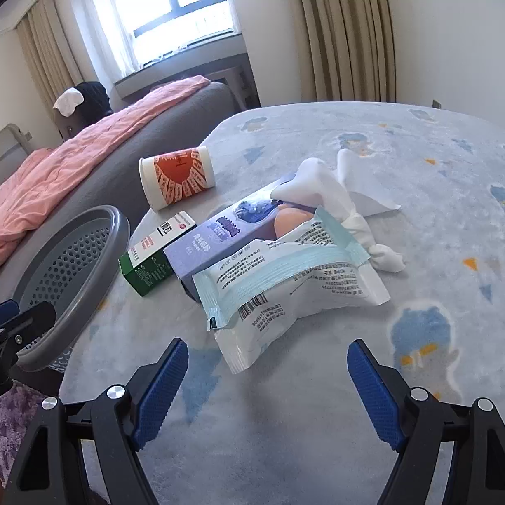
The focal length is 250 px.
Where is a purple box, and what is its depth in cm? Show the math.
Location: (223, 241)
Edges: (178, 278), (277, 207)
Span in pixels = sqrt((277 - 178)^2 + (278 - 207)^2) = 122 px
Actual span ≈ 9.3 cm
Depth = focal length * actual span / span in pixels = 250 * 9.3 / 122 = 19.1 cm
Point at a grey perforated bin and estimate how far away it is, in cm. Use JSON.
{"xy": [74, 271], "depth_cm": 37.1}
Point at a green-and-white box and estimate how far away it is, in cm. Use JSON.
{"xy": [156, 254], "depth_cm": 19.8}
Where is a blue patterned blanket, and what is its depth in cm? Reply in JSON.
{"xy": [474, 230], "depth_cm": 18.1}
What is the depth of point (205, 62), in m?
1.551
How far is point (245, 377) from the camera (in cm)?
15.1
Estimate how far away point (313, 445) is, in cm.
11.8
